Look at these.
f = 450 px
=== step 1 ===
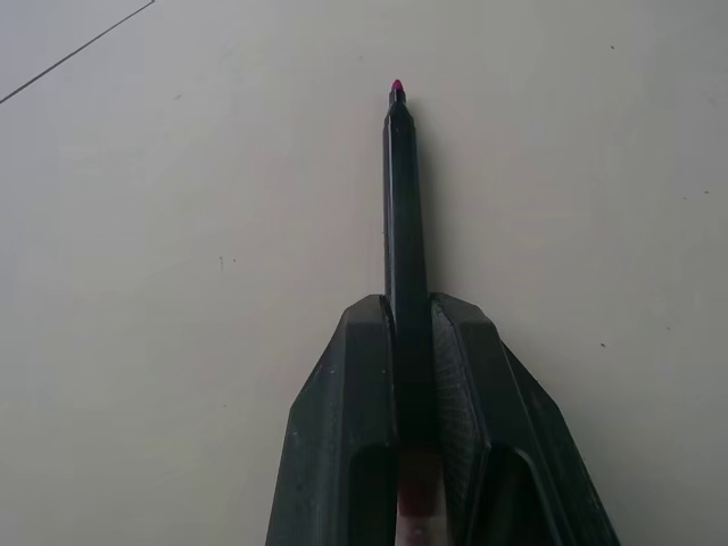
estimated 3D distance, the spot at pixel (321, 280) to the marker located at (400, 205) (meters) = 0.026
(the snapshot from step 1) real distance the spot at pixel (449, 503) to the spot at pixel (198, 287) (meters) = 0.073
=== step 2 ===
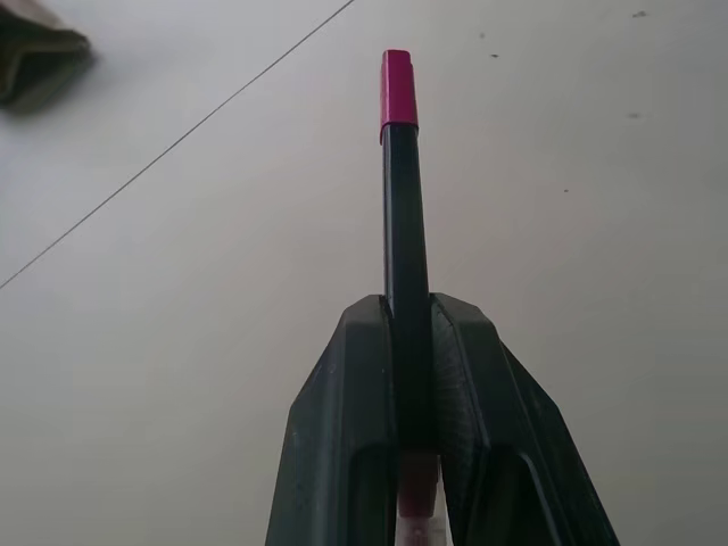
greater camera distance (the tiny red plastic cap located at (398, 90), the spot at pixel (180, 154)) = spot at pixel (180, 154)
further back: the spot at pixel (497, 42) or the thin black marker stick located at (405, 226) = spot at pixel (497, 42)
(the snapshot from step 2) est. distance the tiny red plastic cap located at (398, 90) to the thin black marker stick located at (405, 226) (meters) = 0.041
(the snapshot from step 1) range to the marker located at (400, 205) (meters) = 0.106
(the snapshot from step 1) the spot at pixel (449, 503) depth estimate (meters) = 0.071
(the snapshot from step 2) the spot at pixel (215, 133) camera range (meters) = 0.251
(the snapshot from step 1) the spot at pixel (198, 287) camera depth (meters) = 0.108
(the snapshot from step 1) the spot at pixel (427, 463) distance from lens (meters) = 0.079
